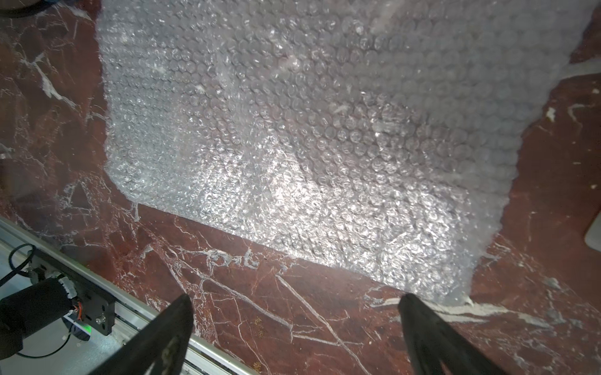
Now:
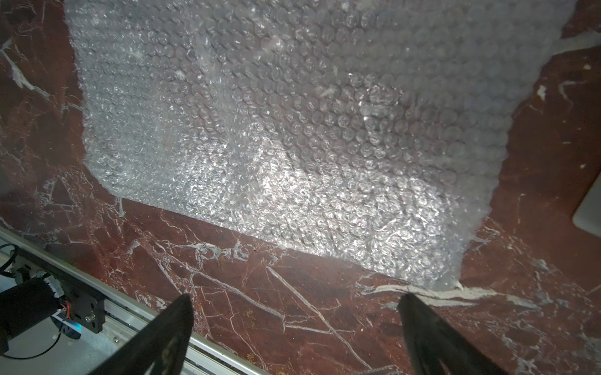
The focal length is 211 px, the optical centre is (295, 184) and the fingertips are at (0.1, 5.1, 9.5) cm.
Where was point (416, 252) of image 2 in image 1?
[426, 266]
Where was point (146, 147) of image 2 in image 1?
[165, 156]
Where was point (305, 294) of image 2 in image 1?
[313, 304]
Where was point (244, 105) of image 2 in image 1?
[261, 119]
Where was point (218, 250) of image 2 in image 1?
[229, 257]
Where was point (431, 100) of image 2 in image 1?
[442, 119]
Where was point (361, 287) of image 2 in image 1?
[370, 299]
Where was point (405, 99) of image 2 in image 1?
[417, 118]
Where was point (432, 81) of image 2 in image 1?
[443, 101]
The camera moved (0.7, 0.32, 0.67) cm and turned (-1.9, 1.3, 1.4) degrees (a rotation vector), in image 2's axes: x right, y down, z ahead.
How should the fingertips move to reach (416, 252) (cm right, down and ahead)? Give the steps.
In image 1: (426, 266)
Lens distortion: small
With the camera's turn undone = (426, 266) rotated by (1.9, -1.3, -1.4) degrees = (420, 254)
Shift in x = 420 - 416 = 4 px, too small to triangulate
Estimated depth ~ 17.6 cm
Right of the camera ~ 10.1 cm
Down from the camera ~ 5.3 cm
Offset = (right, down, depth) - fingertips = (10.1, 5.3, 17.6) - (0.1, 5.1, 9.5) = (10.0, 0.2, 8.1) cm
Between the fingers? no
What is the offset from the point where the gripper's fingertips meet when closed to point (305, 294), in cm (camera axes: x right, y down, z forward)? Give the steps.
In image 1: (313, 304)
Lens distortion: small
With the camera's turn undone = (313, 304) rotated by (1.9, -1.3, -1.4) degrees = (311, 294)
Shift in x = 311 - 305 = 6 px, too small to triangulate
Estimated depth ~ 22.0 cm
Right of the camera ~ 1.0 cm
Down from the camera ~ 10.7 cm
Offset = (right, down, depth) - fingertips = (1.0, 10.7, 22.0) - (0.1, 5.1, 9.5) = (0.9, 5.6, 12.5) cm
Between the fingers? no
